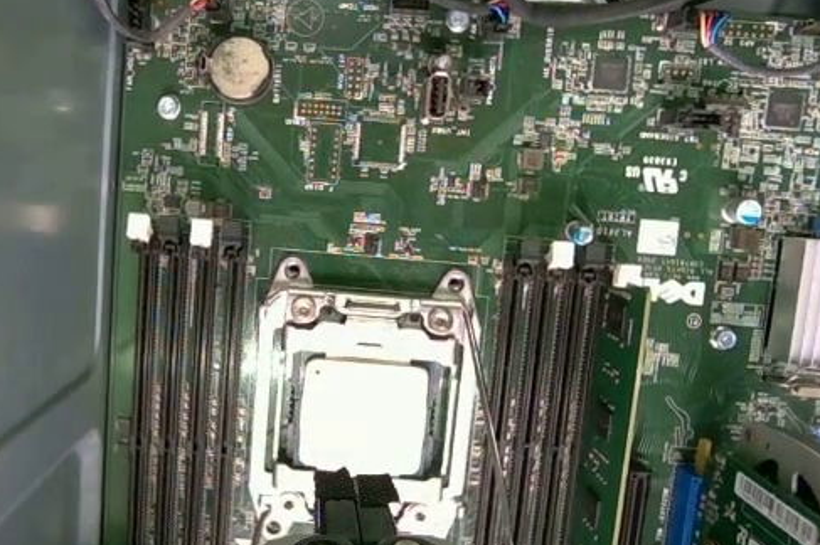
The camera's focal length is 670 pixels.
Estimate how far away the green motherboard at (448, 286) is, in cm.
23.0
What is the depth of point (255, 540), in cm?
23.8
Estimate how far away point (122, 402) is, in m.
0.238
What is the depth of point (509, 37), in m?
0.219
